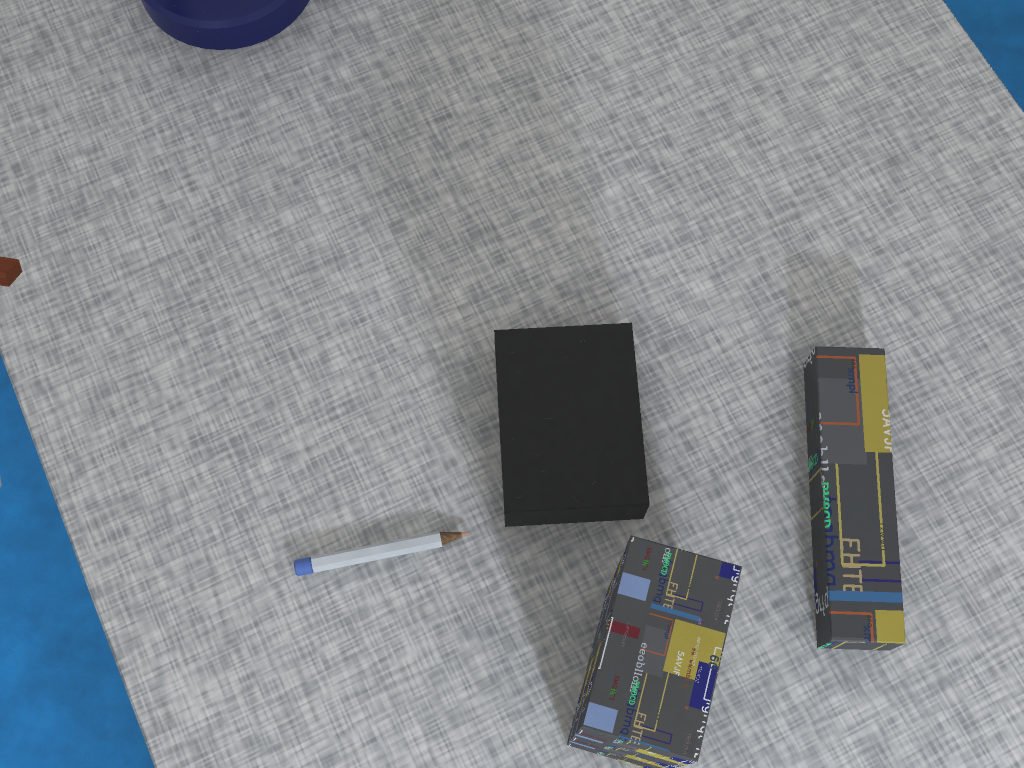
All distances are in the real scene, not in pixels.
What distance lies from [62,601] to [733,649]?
43.01 inches

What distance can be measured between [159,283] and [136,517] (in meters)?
0.172

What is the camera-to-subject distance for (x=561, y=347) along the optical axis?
816 millimetres

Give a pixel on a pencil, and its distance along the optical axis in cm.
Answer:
(374, 552), 80.2 cm

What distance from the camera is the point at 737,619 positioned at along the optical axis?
0.798 m

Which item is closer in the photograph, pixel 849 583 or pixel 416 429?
pixel 849 583

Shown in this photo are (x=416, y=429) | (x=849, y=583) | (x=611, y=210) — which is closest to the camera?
(x=849, y=583)

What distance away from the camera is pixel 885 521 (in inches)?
30.74

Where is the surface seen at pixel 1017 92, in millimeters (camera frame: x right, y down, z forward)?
(766, -442, 1847)

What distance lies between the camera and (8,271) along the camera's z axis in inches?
15.91

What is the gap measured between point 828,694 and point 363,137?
515mm

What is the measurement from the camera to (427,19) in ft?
3.120

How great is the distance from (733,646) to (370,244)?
1.245 feet

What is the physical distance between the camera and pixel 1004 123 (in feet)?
3.018

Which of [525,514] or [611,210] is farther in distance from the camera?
[611,210]

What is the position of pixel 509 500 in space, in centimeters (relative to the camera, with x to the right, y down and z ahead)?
(-0.2, 7.5, 78.1)

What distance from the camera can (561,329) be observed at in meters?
0.820

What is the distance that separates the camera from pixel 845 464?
0.793m
